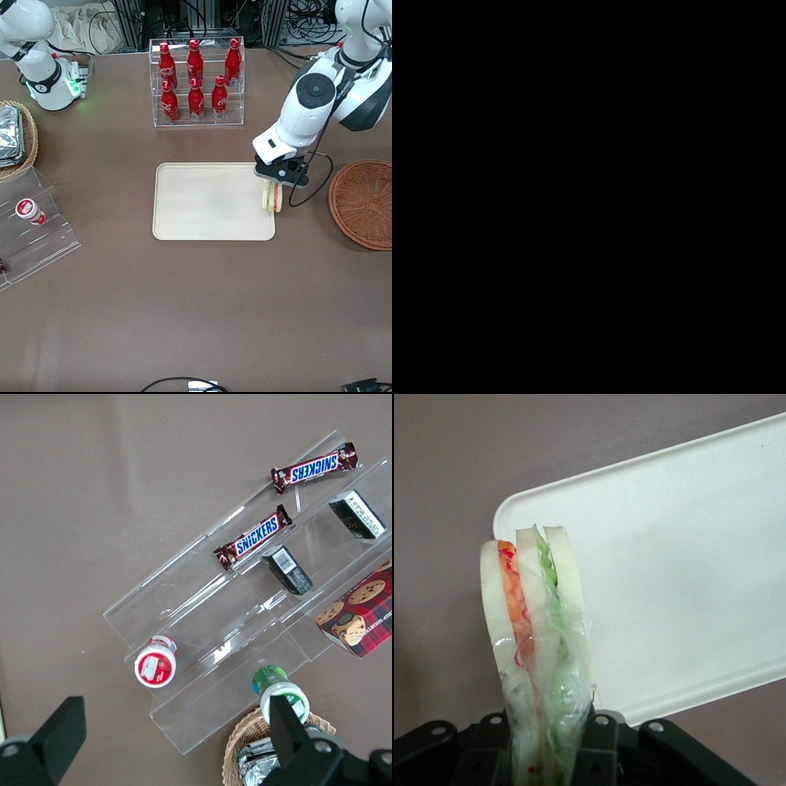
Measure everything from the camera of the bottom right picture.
### which one is more distant the tray at x=698, y=558 or the surface at x=674, y=746
The tray at x=698, y=558

### which one is more distant the surface at x=706, y=621 or the sandwich at x=536, y=640
The surface at x=706, y=621

### which one is more distant the surface at x=534, y=617 or the surface at x=765, y=473
The surface at x=765, y=473

### which one is more distant the surface at x=495, y=564 or the surface at x=584, y=455
The surface at x=584, y=455

### What is the distance between the camera and the surface at x=508, y=451?
Approximately 305 millimeters

### Taking depth into account, what's the distance between the surface at x=584, y=455 and the surface at x=508, y=451?
Approximately 74 millimeters

### Compute the norm of the vector from the surface at x=706, y=621 to the sandwich at x=536, y=640.
Approximately 252 millimeters

### Distance, the surface at x=534, y=617 to the tray at x=698, y=558?
Approximately 237 millimeters

